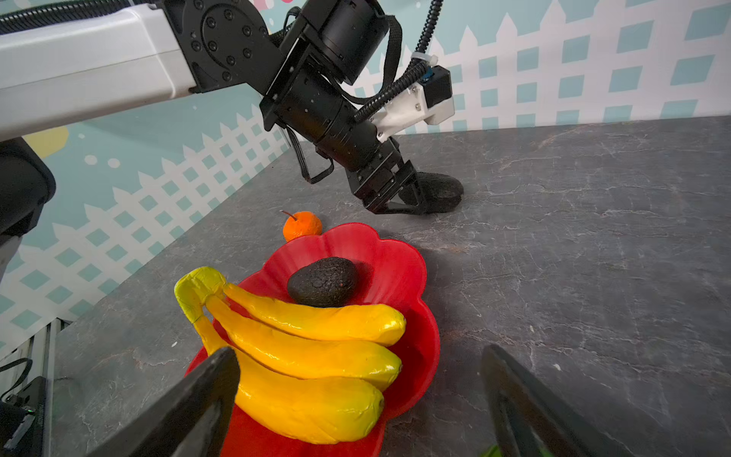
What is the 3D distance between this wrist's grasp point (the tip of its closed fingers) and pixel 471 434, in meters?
0.156

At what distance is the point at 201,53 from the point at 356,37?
5.06 inches

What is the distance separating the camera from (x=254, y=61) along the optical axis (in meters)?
0.211

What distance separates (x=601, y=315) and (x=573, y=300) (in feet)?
0.065

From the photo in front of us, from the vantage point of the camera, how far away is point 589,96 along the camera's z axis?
40.2cm

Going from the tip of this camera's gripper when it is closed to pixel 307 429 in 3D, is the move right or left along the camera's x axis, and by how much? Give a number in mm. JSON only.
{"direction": "left", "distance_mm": 33}

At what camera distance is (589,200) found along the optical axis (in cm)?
29.2

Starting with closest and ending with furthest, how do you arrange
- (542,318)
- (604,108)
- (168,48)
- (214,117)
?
(168,48)
(542,318)
(604,108)
(214,117)

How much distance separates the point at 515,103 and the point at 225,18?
0.476 metres

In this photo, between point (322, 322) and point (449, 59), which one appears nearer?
point (322, 322)

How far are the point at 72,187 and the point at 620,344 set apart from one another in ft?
3.008

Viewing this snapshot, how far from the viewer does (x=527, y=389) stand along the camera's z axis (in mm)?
71

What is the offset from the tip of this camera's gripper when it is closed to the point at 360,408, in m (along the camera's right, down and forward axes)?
(0.002, 0.060, 0.064)

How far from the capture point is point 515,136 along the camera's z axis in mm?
432

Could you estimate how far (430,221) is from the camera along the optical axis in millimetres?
362

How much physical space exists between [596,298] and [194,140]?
87.3 cm

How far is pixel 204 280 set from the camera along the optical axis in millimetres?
253

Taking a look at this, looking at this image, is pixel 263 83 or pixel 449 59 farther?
pixel 449 59

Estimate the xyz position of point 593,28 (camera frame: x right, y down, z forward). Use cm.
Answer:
(32.8, -24.7, 35.6)

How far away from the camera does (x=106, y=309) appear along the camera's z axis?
51.5cm

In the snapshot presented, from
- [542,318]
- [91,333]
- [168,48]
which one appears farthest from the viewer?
[91,333]

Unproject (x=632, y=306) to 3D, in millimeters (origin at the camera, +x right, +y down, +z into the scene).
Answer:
(222, 67, 206)

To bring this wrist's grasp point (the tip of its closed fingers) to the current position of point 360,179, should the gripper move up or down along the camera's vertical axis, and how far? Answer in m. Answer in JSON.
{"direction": "up", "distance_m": 0.091}

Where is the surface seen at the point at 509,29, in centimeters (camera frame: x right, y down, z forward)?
(24.0, -28.2, 40.8)

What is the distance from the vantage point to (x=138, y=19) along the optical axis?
0.177m

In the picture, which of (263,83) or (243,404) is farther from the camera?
(263,83)

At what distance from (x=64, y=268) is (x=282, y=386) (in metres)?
0.707
